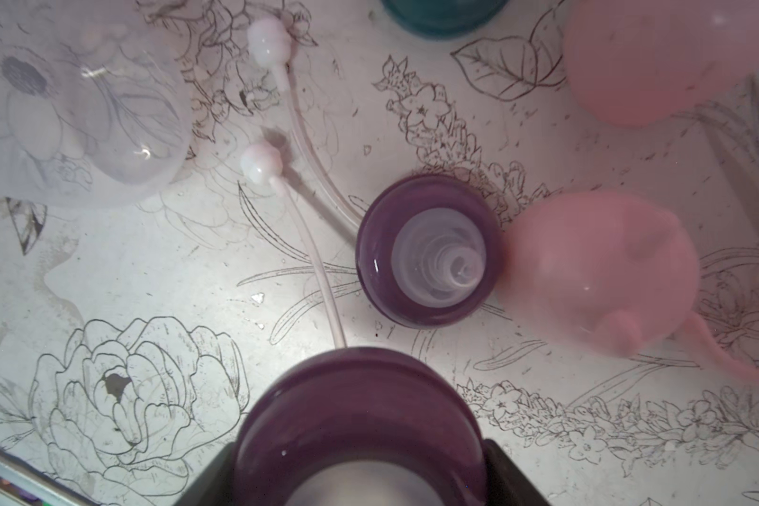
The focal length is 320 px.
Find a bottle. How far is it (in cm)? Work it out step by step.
Position in the image: (406, 261)
Edges: (355, 251), (502, 251)
Span in the image = 502 - 355 = 147 px
True span ≈ 6.5 cm
Distance = focal length * true span / span in the image = 320 * 6.5 / 147 = 14.1 cm
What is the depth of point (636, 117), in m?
0.141
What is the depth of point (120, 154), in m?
0.160
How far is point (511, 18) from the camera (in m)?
0.145
